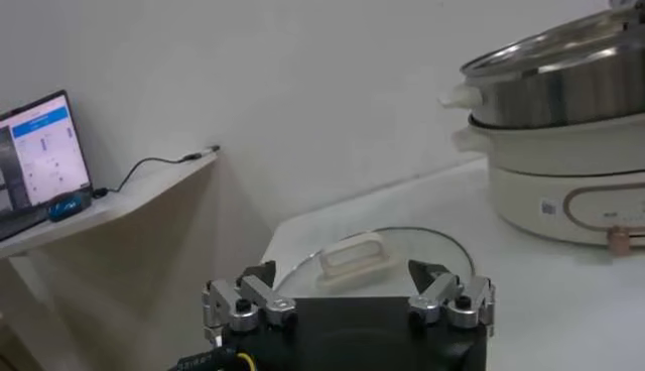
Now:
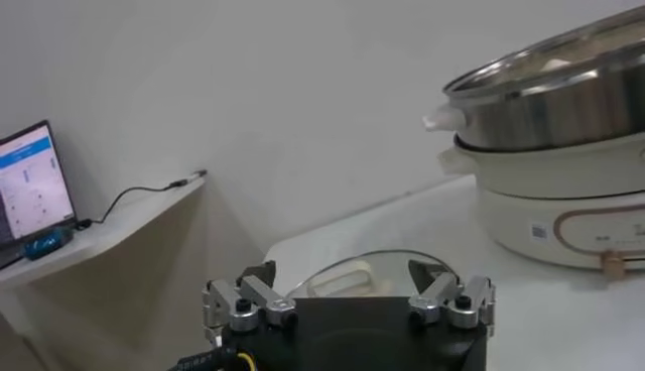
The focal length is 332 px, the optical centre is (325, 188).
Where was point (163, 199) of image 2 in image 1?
[177, 171]
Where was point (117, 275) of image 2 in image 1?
[129, 245]
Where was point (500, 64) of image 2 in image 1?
[517, 47]
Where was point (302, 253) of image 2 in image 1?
[312, 229]
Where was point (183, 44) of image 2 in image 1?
[201, 18]
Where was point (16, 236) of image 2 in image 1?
[33, 203]
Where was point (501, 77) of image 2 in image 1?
[519, 56]
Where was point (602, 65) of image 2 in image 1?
[621, 42]
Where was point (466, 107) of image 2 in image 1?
[482, 85]
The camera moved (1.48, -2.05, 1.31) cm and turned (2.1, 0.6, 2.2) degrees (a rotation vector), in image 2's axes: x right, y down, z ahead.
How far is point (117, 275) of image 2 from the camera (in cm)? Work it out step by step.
Same point in image 1: (129, 245)
Lens distortion: small
Corrected for the turn = (129, 245) rotated by (-2.1, -0.6, -2.2) degrees = (125, 266)
Disparity in y = 266 − 275 = -9 px, too small to triangulate
Depth by eye ≈ 85.4 cm
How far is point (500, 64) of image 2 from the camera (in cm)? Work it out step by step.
Same point in image 1: (517, 47)
Lens distortion: small
Corrected for the turn = (517, 47) rotated by (-2.1, -0.6, -2.2) degrees = (504, 55)
Disparity in y = 55 − 64 = -9 px, too small to triangulate
Depth by eye ≈ 49.6 cm
